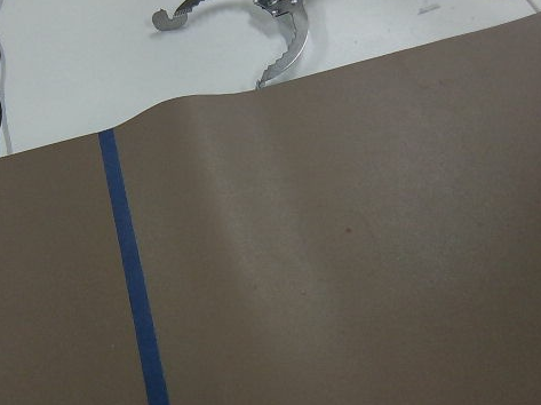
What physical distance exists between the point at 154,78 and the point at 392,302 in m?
0.333

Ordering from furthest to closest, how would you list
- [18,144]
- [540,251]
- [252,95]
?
[18,144] → [252,95] → [540,251]

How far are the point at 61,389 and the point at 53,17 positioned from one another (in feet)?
1.419

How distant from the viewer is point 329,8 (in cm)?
54.7

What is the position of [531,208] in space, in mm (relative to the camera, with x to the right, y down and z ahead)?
(143, 4, 303)

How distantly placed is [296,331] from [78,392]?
4.47 inches

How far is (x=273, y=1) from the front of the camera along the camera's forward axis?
523mm

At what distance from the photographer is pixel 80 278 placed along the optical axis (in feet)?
0.941

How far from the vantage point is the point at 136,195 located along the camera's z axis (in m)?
0.314

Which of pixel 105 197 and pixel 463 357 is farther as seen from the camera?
pixel 105 197

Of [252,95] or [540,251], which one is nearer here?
[540,251]

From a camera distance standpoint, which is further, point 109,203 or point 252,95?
point 252,95

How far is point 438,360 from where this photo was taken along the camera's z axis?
0.261 meters

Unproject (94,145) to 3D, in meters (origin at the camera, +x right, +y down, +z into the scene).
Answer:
(-0.112, -0.036, 0.334)

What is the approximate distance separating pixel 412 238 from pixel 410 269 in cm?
1.9

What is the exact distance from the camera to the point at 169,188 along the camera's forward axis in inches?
12.42

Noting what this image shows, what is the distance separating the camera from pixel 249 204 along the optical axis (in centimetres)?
30.9

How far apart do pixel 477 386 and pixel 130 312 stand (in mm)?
175

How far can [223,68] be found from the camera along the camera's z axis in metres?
0.509

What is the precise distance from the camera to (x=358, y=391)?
0.832ft

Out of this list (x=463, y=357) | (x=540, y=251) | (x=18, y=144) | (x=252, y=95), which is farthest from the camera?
(x=18, y=144)

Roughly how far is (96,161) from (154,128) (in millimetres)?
42

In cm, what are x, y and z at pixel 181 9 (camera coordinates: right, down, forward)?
(-8.8, -19.0, 53.0)
